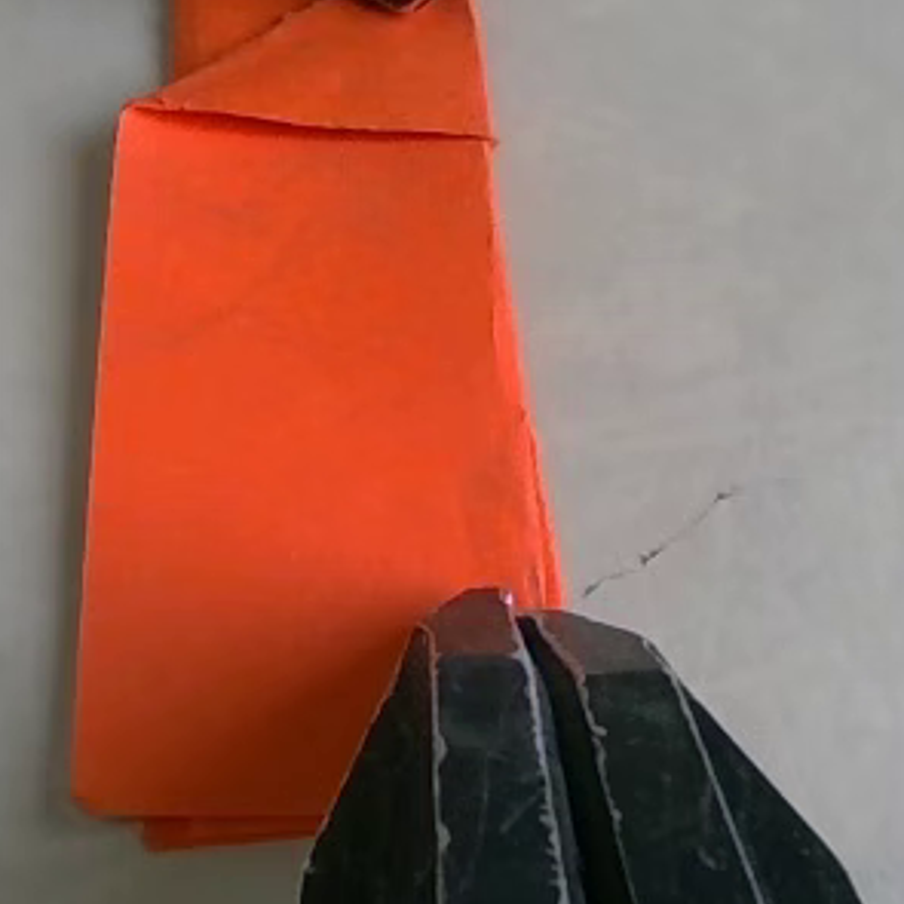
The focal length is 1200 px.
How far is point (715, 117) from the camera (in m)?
0.146
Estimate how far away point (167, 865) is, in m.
0.099
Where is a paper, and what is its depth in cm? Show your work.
Pixel: (311, 448)
Edge pixels: (98, 370), (526, 400)
Span in the image = sqrt((526 - 98)^2 + (400 - 370)^2) = 429 px
Physical span ≈ 4.3 cm
Depth = focal length * physical span / span in the image = 1200 * 4.3 / 429 = 12.0 cm
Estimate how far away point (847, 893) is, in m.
0.063
